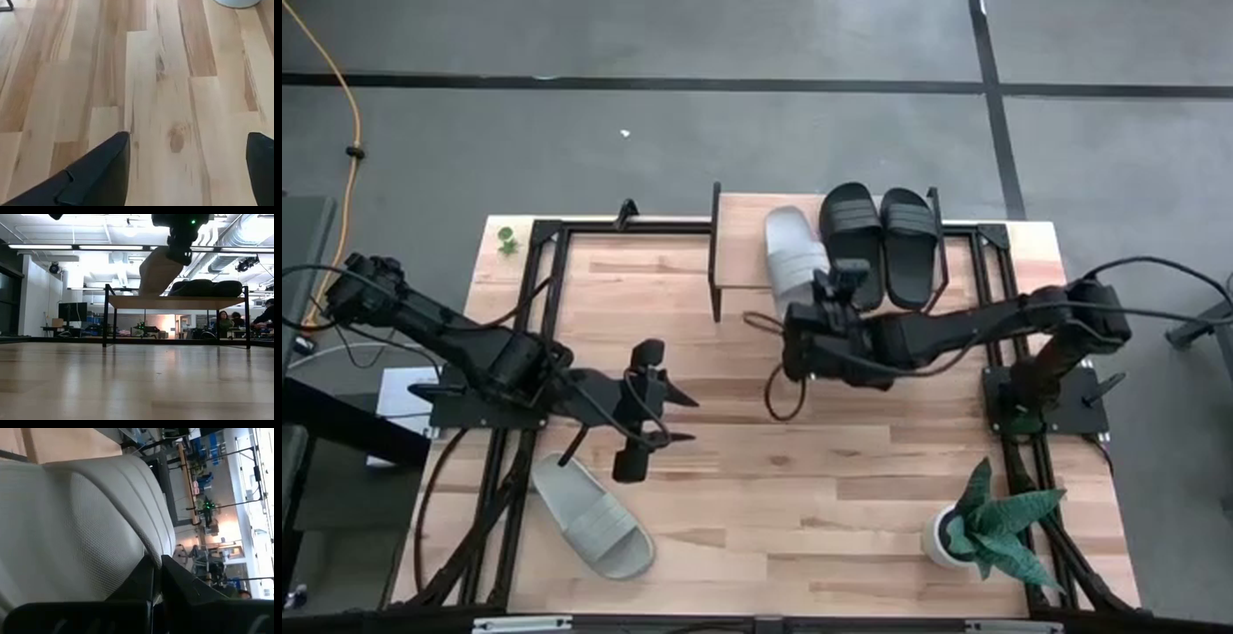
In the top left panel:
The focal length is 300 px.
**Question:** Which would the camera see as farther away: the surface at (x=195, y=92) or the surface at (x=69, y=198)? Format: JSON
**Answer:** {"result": "surface at (x=195, y=92)"}

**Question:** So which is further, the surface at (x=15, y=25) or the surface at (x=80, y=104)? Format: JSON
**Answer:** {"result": "surface at (x=15, y=25)"}

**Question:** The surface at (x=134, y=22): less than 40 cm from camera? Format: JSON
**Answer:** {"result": false}

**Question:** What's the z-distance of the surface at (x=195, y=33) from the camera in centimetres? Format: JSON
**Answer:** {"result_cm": 47.8}

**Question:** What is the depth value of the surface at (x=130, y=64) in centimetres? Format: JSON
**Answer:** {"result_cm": 45.4}

